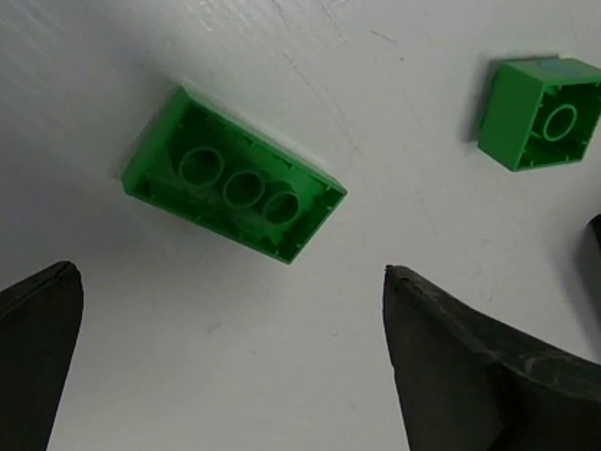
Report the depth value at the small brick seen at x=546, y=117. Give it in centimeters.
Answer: ~19.0 cm
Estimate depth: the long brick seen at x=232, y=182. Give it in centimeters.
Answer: ~16.9 cm
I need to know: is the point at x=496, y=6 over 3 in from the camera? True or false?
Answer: True
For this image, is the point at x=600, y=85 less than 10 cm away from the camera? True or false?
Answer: False
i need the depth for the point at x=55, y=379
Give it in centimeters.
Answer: ~12.7 cm
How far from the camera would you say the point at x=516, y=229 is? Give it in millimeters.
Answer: ~254 mm
